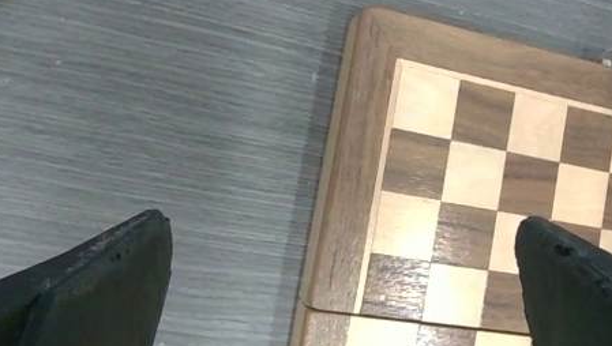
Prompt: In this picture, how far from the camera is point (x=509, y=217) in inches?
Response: 11.2 inches

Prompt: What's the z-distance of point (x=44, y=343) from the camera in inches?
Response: 3.6 inches

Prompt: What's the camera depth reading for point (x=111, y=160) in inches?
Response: 10.9 inches

